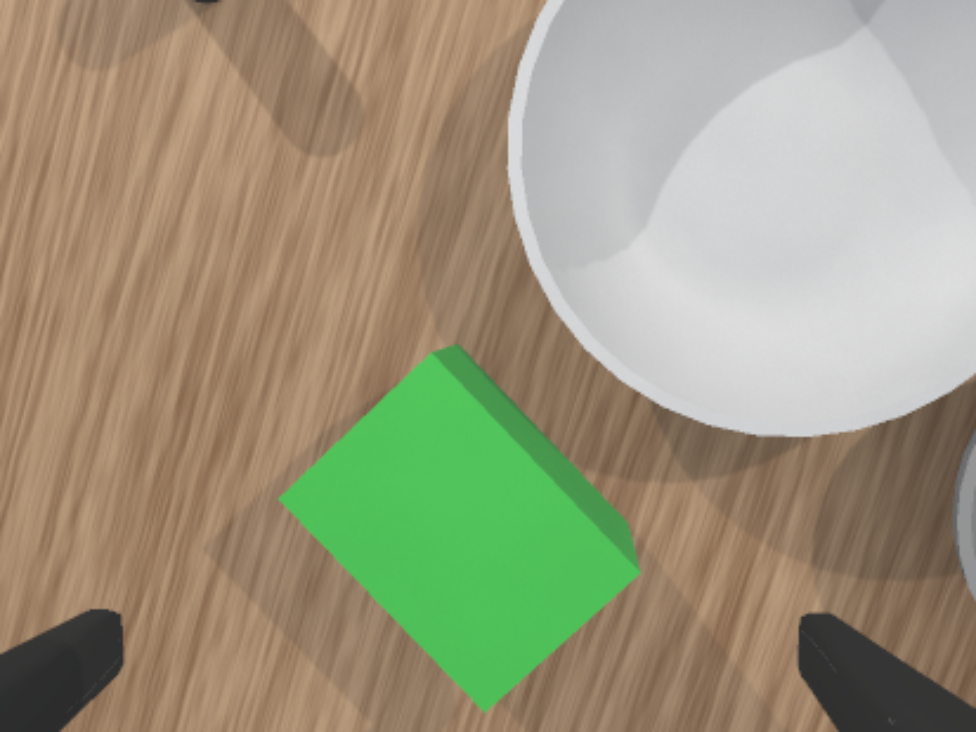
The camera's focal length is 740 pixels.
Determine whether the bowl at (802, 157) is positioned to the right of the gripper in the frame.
yep

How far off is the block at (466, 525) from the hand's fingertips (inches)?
That's about 1.7 in.

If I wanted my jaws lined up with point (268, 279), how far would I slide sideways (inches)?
It comes to 2.2 in to the left.

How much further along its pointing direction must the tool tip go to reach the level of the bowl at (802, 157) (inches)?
2.9 in more.

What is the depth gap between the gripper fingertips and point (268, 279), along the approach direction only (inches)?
Roughly 3.3 in ahead of the tips.

